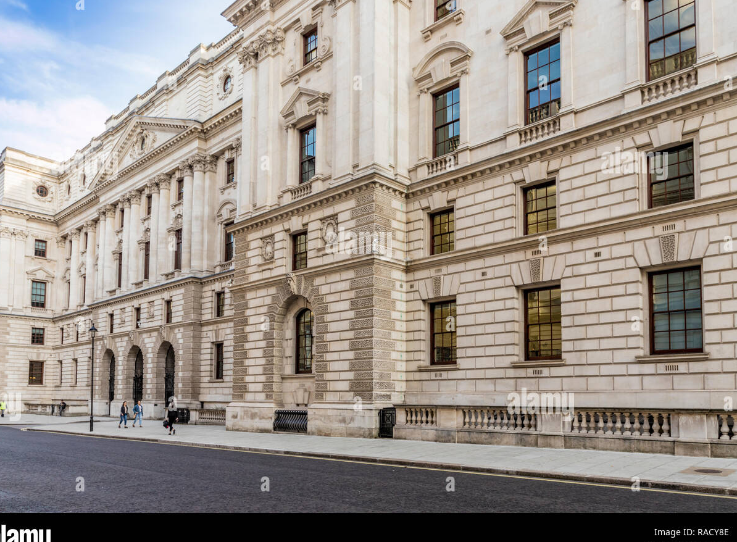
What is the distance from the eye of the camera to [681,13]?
68.5ft

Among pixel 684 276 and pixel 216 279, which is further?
pixel 216 279

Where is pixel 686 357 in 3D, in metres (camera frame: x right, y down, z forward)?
(8.91, 2.43, 19.17)

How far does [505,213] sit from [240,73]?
27.2m

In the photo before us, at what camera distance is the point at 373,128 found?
27.3 m

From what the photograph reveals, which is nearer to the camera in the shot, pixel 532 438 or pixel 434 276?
pixel 532 438

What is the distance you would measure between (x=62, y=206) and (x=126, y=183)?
20.9 m

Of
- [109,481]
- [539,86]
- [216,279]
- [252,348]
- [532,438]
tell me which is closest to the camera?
[109,481]

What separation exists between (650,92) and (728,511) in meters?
14.8

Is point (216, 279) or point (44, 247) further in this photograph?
point (44, 247)

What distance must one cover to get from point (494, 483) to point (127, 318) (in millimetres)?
45183

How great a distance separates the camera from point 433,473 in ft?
49.3

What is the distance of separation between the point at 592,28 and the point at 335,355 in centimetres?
1524

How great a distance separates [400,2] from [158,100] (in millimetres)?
30884

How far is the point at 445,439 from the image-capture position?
2209 cm

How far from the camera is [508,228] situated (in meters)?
24.4

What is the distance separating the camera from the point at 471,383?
24.7 m

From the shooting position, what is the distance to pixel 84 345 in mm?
62013

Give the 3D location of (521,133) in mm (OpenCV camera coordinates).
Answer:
(5511, -4936, 24487)

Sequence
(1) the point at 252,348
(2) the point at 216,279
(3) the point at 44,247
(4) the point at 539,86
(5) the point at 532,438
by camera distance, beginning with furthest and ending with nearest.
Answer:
(3) the point at 44,247 > (2) the point at 216,279 > (1) the point at 252,348 > (4) the point at 539,86 > (5) the point at 532,438

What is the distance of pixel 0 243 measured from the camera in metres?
69.0

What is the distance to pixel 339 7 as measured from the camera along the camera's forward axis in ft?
98.3

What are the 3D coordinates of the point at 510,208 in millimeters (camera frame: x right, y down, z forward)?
(5064, -2218, 24348)
